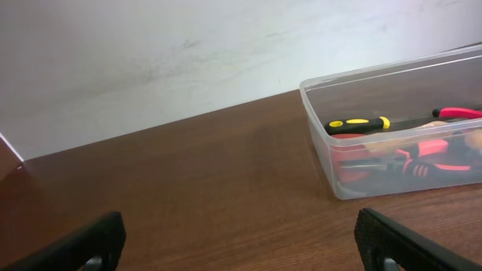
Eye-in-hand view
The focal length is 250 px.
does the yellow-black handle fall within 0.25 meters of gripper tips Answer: No
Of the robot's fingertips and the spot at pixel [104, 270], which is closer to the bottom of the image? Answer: The spot at pixel [104, 270]
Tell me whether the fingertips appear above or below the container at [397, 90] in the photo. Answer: Below
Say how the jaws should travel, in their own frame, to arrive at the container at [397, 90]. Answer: Right 0.256 meters, down 0.036 meters and forward 0.322 meters
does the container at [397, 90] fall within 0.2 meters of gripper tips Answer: No
